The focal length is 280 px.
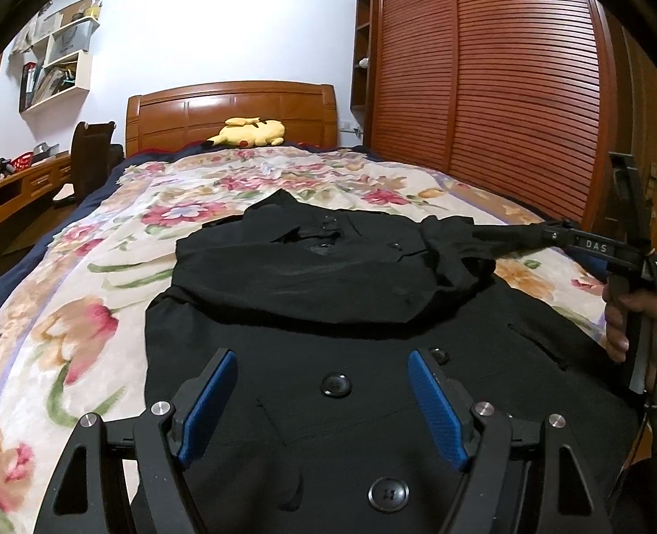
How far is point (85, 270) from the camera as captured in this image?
32.8cm

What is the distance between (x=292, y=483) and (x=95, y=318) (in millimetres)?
293

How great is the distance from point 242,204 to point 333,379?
1.807ft

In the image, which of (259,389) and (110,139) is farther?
(110,139)

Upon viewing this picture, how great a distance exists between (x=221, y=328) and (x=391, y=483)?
0.204 m

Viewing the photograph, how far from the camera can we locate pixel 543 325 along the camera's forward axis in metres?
0.246

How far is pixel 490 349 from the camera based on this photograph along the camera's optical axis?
0.230 meters

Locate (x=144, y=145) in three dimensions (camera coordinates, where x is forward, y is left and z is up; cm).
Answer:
(132.3, 113.4, 78.4)

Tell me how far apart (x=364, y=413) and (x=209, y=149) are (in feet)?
5.047

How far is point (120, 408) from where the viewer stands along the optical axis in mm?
157

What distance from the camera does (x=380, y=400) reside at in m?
0.189

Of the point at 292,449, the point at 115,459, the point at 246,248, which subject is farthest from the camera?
the point at 246,248

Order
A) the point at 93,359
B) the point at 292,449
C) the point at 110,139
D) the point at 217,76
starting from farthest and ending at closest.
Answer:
the point at 217,76
the point at 110,139
the point at 93,359
the point at 292,449

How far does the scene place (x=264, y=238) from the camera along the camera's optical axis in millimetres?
425

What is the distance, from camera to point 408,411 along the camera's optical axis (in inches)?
6.94

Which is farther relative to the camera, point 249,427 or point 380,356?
point 380,356

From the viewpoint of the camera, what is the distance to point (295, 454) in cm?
14.7

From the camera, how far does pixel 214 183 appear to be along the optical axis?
85.0 centimetres

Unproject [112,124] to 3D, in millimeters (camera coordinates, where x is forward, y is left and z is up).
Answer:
(960, 1104, 767)

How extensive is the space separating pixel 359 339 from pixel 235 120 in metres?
1.611

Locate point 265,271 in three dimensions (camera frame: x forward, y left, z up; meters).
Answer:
(0.328, 0.075, -0.005)

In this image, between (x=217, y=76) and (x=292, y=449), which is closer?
(x=292, y=449)

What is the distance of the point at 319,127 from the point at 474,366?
1.882 meters
